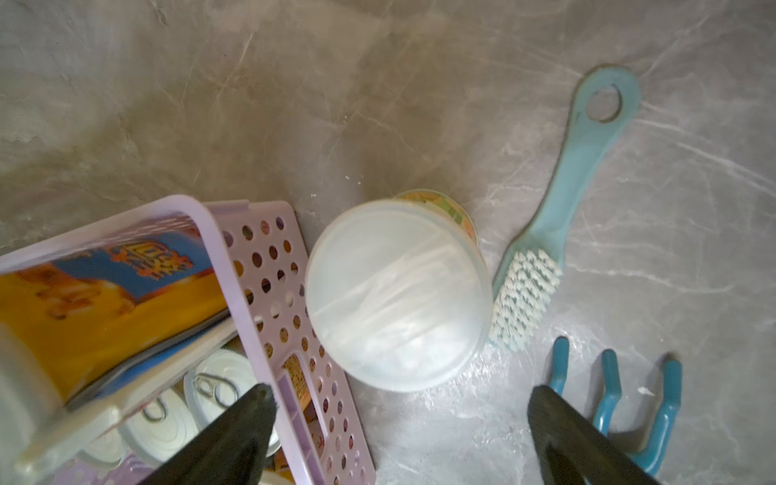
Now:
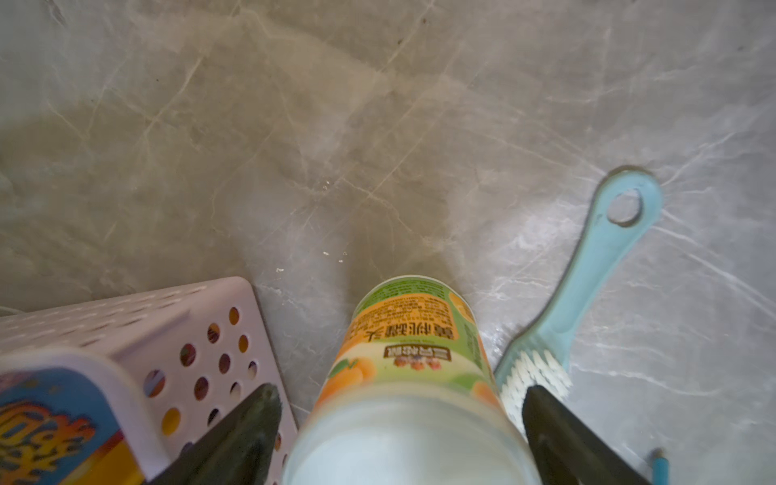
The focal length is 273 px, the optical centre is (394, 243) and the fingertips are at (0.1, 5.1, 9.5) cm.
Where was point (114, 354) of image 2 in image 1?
[204, 209]
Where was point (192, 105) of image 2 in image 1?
[248, 70]
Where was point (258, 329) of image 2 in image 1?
[298, 241]
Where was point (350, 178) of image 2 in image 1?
[362, 110]
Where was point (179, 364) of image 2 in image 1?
[242, 235]
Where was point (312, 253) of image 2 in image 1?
[336, 178]
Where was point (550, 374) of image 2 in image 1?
[545, 272]
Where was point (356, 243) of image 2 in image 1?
[370, 166]
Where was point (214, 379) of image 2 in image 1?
[265, 259]
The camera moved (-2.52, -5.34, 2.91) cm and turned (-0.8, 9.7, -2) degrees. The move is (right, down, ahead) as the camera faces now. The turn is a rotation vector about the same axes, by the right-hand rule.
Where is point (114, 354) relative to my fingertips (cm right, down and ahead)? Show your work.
In image 1: (204, 209)
Lens distortion: small
With the camera's turn undone = (204, 209) rotated by (0.8, -9.7, 2) degrees = (127, 191)
Disparity in y = 191 − 354 = -163 px
Pixels from centre = 191 − 243 = -52 px
Depth = (focal length × move down − pixels from centre × move ahead) / disparity = (273 × (-5.34) − (-52) × 2.91) / (-163) = (-1457.82 − (-151.32)) / (-163) = -1306.5 / (-163) = 8.0 cm
Right of the camera ≈ -8.3 cm
Down from the camera ≈ 3.1 cm
From the fingertips = (right, down, depth) − fingertips = (-8.3, 3.1, 8.0) − (0.1, 5.1, 9.5) = (-8.4, -2.0, -1.5) cm
Between the fingers? no
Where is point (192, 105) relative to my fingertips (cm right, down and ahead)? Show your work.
In image 1: (248, 70)
Lens distortion: small, but non-square pixels can throw off triangulation
Depth ≈ 14.2 cm
Right of the camera ≈ -10.6 cm
Down from the camera ≈ -6.7 cm
From the fingertips = (right, down, depth) − fingertips = (-10.6, -6.7, 14.2) − (0.1, 5.1, 9.5) = (-10.7, -11.8, 4.7) cm
Between the fingers? no
